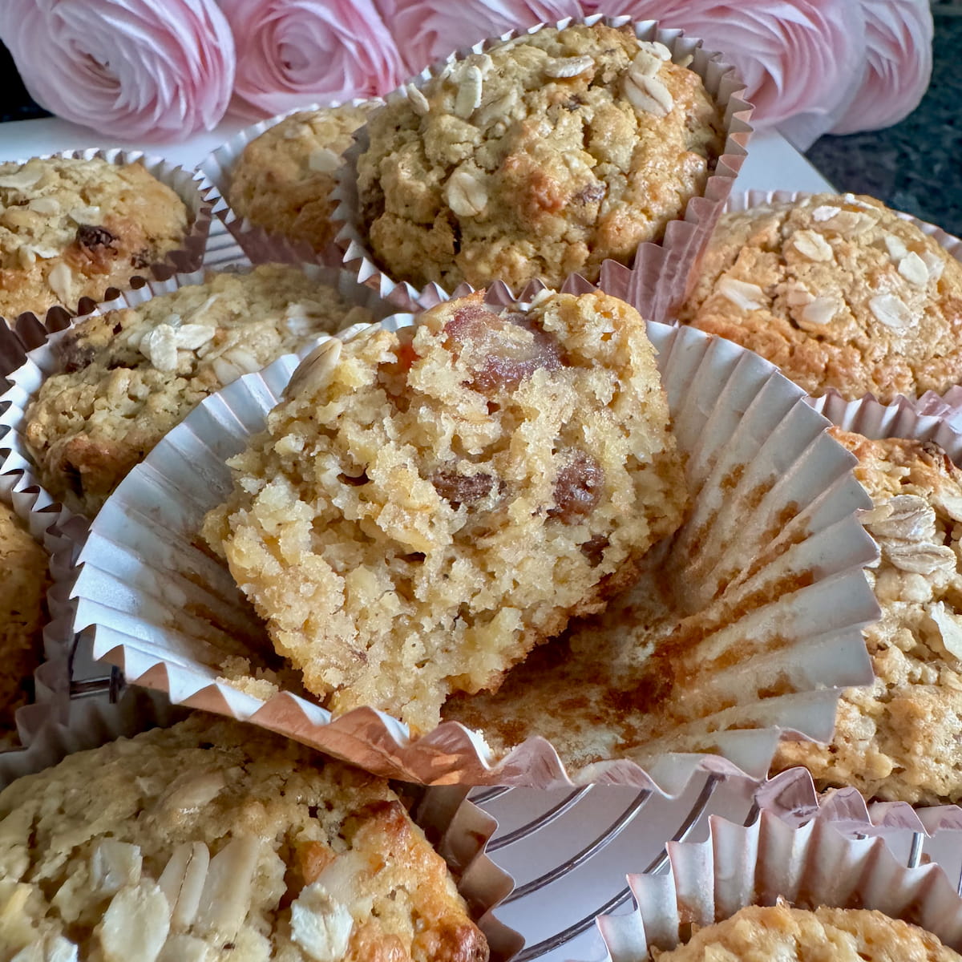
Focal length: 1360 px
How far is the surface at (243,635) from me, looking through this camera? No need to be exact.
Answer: ~184mm
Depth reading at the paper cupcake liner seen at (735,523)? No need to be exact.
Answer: ~186mm
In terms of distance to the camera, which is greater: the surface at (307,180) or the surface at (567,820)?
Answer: the surface at (307,180)
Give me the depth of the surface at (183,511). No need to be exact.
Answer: ~186mm
